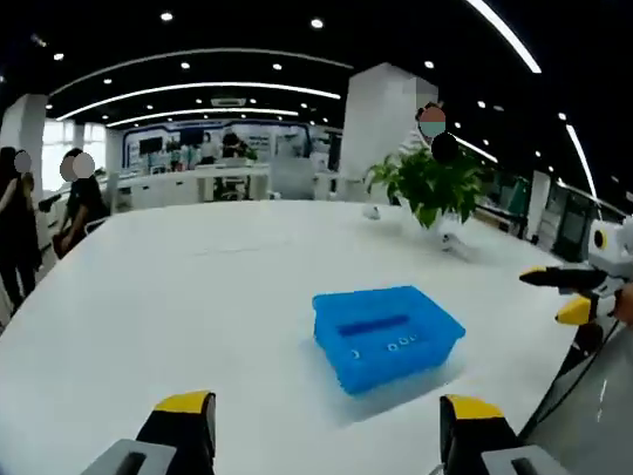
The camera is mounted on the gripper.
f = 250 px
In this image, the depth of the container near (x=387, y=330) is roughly 12.7 inches.
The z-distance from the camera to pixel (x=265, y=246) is 23.0 inches.
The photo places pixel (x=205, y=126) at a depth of 178.1 inches.
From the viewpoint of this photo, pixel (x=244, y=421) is 6.8 inches away.
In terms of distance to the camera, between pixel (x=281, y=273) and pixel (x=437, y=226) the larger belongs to pixel (x=437, y=226).
